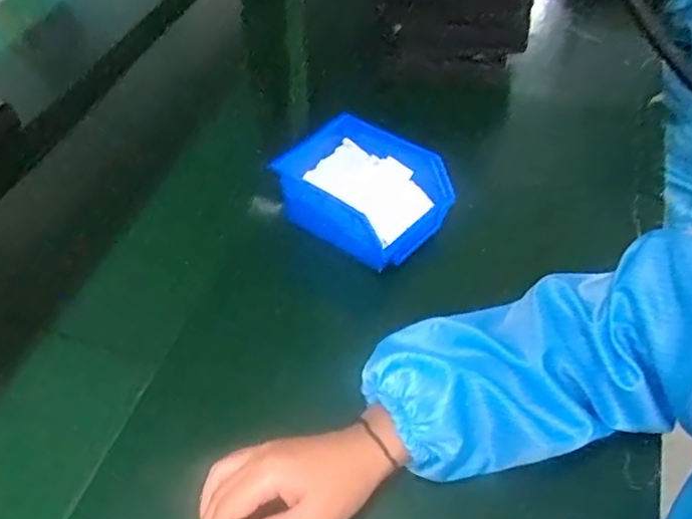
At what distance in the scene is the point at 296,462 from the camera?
1.256 ft

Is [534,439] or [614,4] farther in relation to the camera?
[614,4]

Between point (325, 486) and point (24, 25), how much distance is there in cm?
139.7

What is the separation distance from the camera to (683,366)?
14.85 inches

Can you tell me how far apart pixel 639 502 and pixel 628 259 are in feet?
0.560

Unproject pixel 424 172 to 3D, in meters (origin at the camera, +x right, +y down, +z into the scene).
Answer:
(0.071, -0.080, 0.584)

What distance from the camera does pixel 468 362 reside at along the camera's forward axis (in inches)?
17.17

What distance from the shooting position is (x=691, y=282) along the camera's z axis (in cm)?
37.9

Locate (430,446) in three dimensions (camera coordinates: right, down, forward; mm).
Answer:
(57, 129, 407)

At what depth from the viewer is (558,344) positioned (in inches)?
16.42

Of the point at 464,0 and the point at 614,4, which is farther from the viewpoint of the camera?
the point at 614,4

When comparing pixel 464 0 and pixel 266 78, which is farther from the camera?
pixel 464 0

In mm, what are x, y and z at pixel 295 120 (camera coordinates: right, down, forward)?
(-52, -137, 611)

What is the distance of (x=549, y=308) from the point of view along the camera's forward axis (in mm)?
436

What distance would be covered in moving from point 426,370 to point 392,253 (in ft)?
0.496

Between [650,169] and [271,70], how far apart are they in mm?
687

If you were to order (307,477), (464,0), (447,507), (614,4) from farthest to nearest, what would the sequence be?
(614,4) > (464,0) > (447,507) > (307,477)

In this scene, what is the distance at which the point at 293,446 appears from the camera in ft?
1.291

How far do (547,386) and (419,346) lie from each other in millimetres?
92

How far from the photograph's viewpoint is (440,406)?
15.71 inches

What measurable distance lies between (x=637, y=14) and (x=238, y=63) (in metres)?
0.596

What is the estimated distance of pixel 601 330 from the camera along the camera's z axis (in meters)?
0.424

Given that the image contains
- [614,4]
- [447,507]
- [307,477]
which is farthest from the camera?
[614,4]
